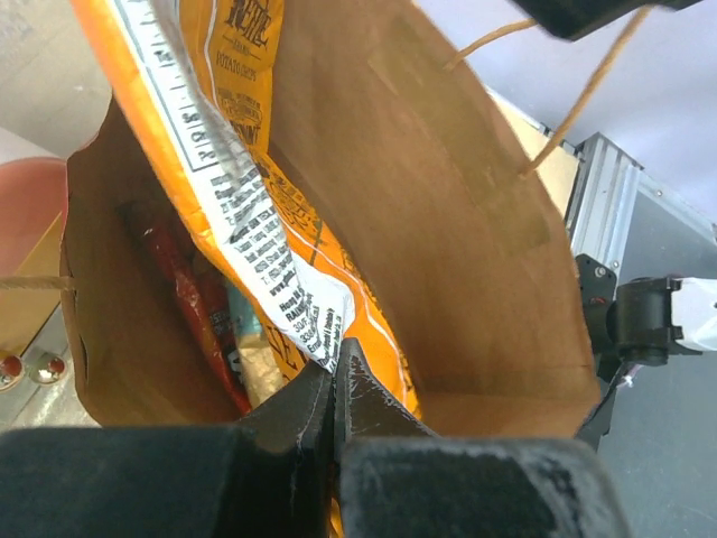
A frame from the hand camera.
The camera sees the point at 487,383 at a depth of 28.2 centimetres.
Of the point at 513,89 and the point at 136,198, the camera is farther from the point at 513,89.
The z-distance from the camera to the point at 610,267 is 60.9 centimetres.
The distance between the camera and the point at 269,393 comes out to 24.6 centimetres.
Between the point at 45,418 and the point at 690,127, the lens is nearest to the point at 45,418.
